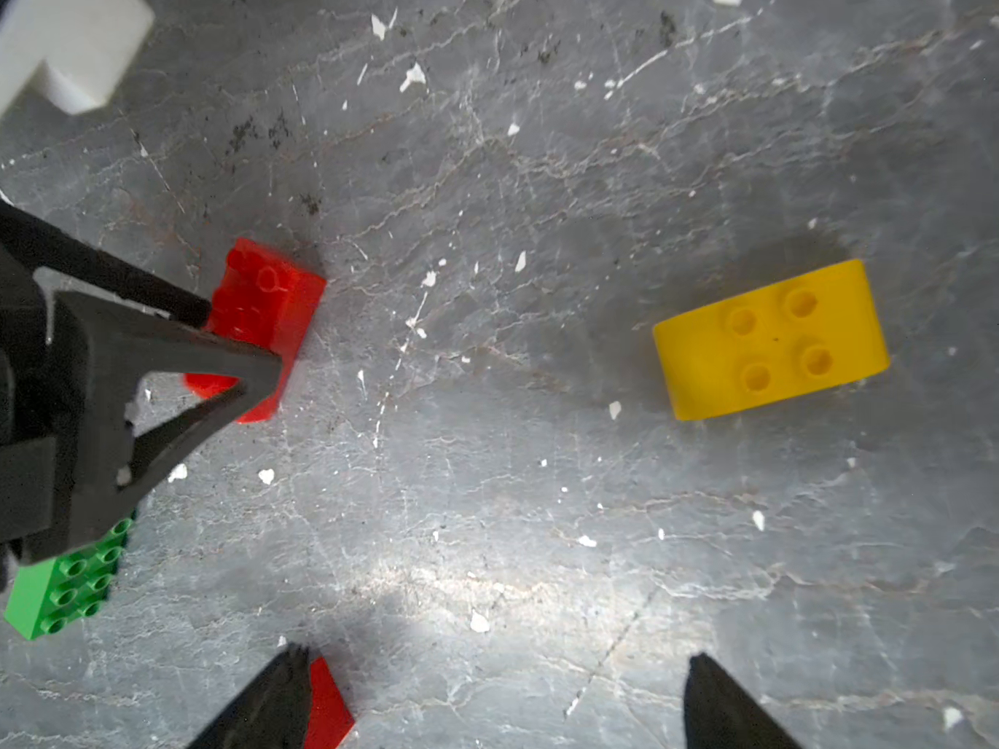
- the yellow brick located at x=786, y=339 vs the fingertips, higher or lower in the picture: higher
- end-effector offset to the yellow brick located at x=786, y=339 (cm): right by 8, up by 4 and forward by 7
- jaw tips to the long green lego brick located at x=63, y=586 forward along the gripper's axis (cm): 10
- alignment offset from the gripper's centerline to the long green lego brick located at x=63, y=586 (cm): left by 21 and down by 9
